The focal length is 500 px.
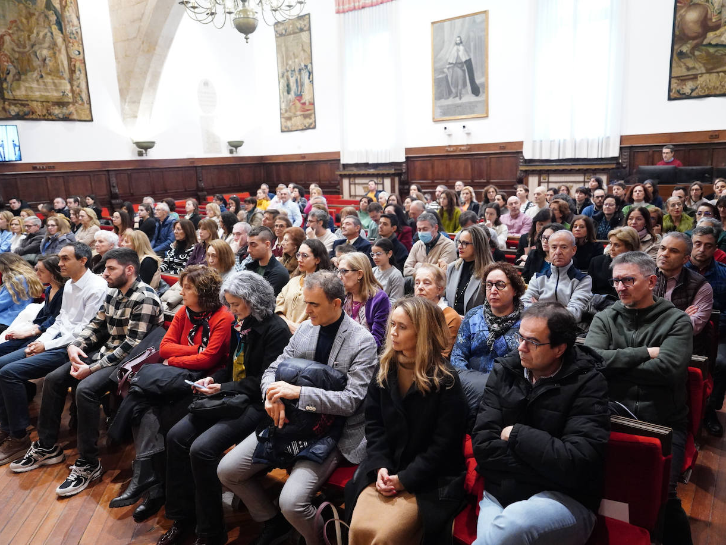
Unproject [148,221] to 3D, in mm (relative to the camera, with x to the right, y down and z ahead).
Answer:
(-3139, -754, 7427)

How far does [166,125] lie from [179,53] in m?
1.89

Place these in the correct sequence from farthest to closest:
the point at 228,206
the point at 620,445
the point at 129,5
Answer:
the point at 129,5
the point at 228,206
the point at 620,445

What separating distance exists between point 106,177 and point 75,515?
37.1 ft

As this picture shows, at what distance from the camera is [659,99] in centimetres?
872

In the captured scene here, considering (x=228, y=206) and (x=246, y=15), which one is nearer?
(x=246, y=15)

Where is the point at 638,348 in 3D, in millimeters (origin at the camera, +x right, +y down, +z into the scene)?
(1213, 335, 2185)

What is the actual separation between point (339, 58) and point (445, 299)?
1058cm

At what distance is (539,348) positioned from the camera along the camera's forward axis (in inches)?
71.4

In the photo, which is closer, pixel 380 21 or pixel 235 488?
pixel 235 488

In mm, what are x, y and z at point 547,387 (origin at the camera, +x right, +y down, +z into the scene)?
(668, 413, 1802)

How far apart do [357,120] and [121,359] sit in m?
10.5

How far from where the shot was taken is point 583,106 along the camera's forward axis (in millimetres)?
9449

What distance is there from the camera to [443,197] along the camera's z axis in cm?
689

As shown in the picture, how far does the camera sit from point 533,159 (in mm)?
10175

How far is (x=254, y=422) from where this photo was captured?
2.54m

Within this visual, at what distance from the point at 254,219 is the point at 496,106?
6.32 m

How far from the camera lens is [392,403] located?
2041 millimetres

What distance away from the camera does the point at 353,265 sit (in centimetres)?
306

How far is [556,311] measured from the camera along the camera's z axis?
183 centimetres

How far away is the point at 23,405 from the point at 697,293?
14.2 ft

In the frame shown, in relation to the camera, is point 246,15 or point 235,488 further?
point 246,15

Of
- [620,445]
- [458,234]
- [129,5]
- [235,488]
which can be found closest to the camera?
[620,445]
